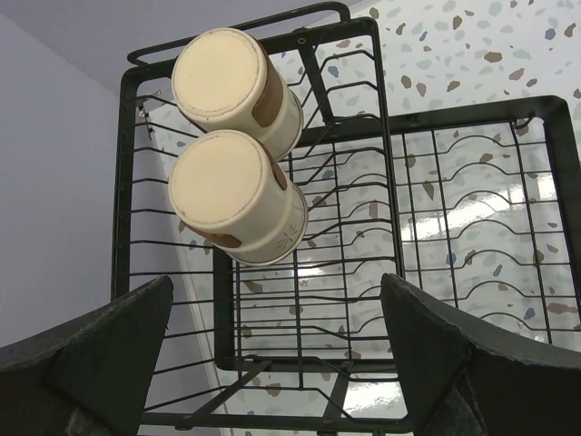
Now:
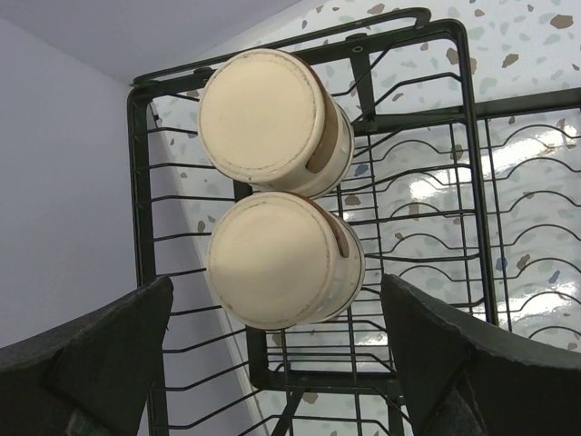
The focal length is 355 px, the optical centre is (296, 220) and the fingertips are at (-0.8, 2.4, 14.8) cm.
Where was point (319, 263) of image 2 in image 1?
[254, 175]
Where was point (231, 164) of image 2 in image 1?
[194, 109]
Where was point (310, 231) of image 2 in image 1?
[249, 153]
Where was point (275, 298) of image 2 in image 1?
[219, 204]
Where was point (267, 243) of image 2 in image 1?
[216, 165]
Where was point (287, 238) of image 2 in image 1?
[232, 159]
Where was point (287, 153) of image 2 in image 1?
[236, 99]
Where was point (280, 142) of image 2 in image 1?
[231, 91]
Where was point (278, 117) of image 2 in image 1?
[231, 73]
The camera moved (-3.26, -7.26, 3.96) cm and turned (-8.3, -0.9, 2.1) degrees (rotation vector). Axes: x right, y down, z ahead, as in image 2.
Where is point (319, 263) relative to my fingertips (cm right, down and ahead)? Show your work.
Same point in image 1: (254, 175)
Lens distortion: small
Corrected for the turn = (254, 175) rotated by (8.3, 0.9, -2.1) degrees = (256, 123)
Disparity in y = 123 − 263 = -140 px
Pixels from centre = 123 − 220 = -97 px
Depth = (focal length × move down − pixels from centre × move ahead) / disparity = (355 × (-7.26) − (-97) × 3.96) / (-140) = (-2577.3 − (-384.12)) / (-140) = -2193.18 / (-140) = 15.7 cm
Right of the camera = (x − centre x) × depth / focal length = (319 − 296) × 15.7 / 355 = 1.0 cm
Down from the camera = (y − centre y) × depth / focal length = (263 − 220) × 15.7 / 355 = 1.9 cm
Offset = (right, down, depth) − fingertips = (1.0, 1.9, 15.7) − (-0.8, 2.4, 14.8) = (1.8, -0.5, 0.9) cm
Between the fingers? maybe
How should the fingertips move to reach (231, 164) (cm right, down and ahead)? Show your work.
Same point in image 1: (194, 109)
Lens distortion: small
Corrected for the turn = (194, 109) rotated by (8.3, 0.9, -2.1) degrees = (189, 54)
Disparity in y = 54 − 164 = -110 px
Pixels from centre = 54 − 220 = -166 px
Depth = (focal length × move down − pixels from centre × move ahead) / disparity = (355 × (-7.26) − (-166) × 3.96) / (-110) = (-2577.3 − (-657.36)) / (-110) = -1919.94 / (-110) = 17.5 cm
Right of the camera = (x − centre x) × depth / focal length = (231 − 296) × 17.5 / 355 = -3.2 cm
Down from the camera = (y − centre y) × depth / focal length = (164 − 220) × 17.5 / 355 = -2.8 cm
Offset = (right, down, depth) − fingertips = (-3.2, -2.8, 17.5) − (-0.8, 2.4, 14.8) = (-2.4, -5.2, 2.7) cm
Between the fingers? no
